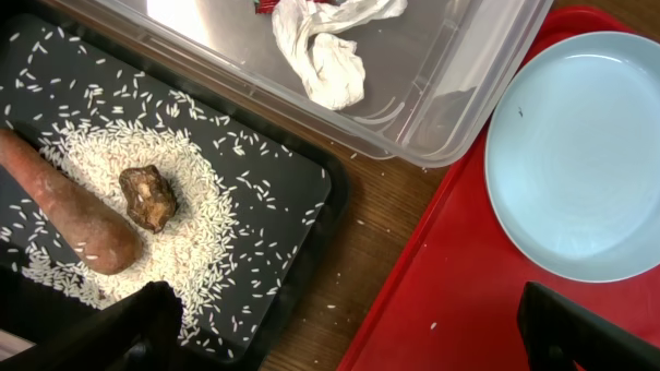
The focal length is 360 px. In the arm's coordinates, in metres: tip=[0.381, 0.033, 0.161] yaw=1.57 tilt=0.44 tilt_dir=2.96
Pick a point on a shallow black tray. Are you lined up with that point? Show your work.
Shallow black tray: pixel (311, 180)
Going straight down, the gripper lands at: (328, 216)
Gap right in the picture ~ -0.013 m
Gap up in the picture ~ 0.026 m
Picture right, in the arm's axes = (cos(yaw), sin(yaw)) = (cos(1.57), sin(1.57)) = (0.001, 1.000)
Picture up, in the arm's axes = (-sin(yaw), cos(yaw)) = (-1.000, 0.001)
Move = gap right * picture right + gap up * picture up = -0.013 * (0.001, 1.000) + 0.026 * (-1.000, 0.001) = (-0.026, -0.013) m
New position = tip + move = (0.381, 0.033) + (-0.026, -0.013) = (0.355, 0.020) m
Distance to move = sqrt((-0.026)**2 + (-0.013)**2) = 0.029 m
Lined up (within 0.02 m)? 0.029 >= 0.02, so no
